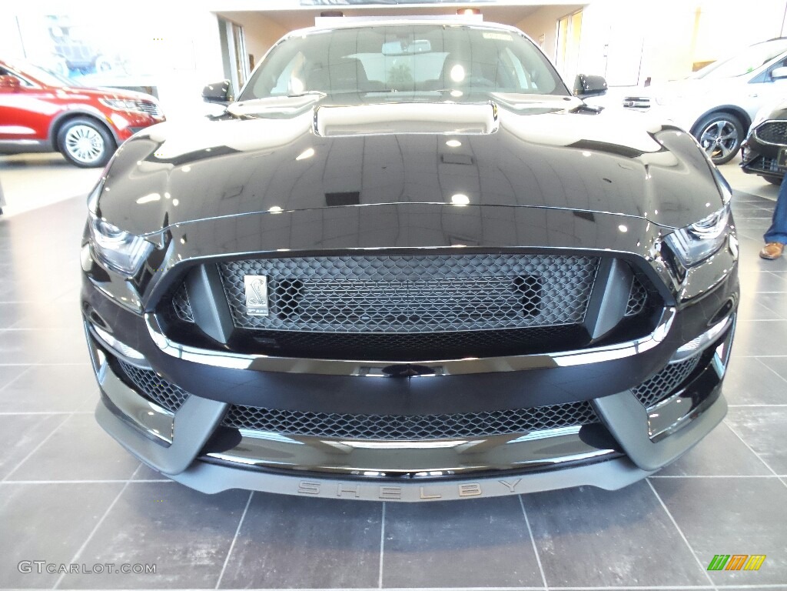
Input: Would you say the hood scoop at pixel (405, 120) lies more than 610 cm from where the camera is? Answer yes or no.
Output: no
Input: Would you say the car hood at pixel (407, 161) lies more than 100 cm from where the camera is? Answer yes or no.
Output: yes
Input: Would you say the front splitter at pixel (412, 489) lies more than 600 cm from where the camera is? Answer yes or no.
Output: no
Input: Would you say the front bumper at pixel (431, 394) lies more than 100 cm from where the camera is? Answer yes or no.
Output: yes
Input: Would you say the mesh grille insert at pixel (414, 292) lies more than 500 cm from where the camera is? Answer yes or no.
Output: no
